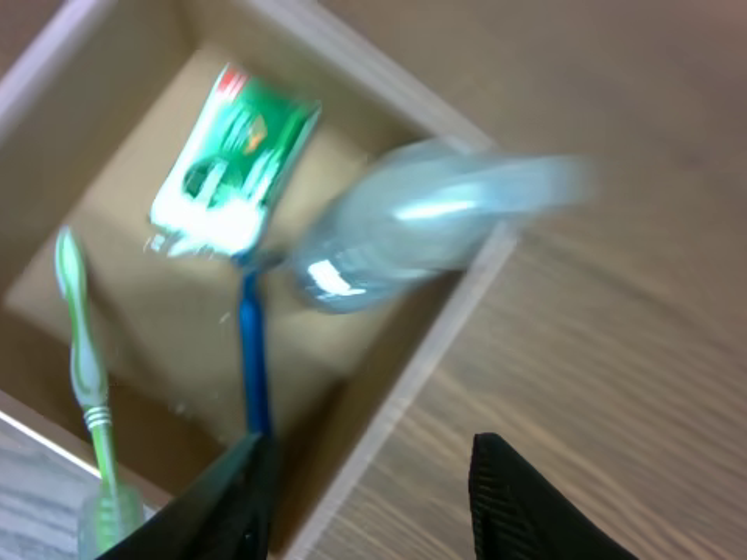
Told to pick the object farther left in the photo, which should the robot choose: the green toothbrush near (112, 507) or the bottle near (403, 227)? the green toothbrush
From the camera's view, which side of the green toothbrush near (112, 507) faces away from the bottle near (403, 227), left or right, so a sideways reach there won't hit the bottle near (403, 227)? left
